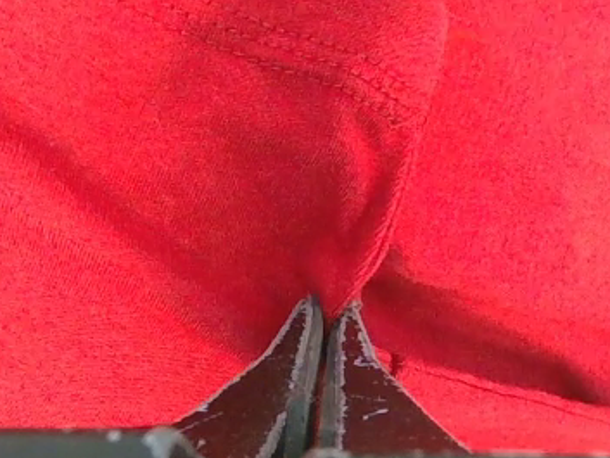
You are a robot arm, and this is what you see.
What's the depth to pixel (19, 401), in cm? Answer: About 16.0 cm from the camera.
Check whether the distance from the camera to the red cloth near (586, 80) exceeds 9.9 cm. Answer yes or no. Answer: yes
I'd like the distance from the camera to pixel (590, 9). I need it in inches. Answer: Approximately 6.2 in.
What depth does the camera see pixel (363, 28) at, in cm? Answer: 14.4 cm or so.
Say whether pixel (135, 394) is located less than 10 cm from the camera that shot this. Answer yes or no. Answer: no
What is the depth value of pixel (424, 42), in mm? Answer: Roughly 147 mm.
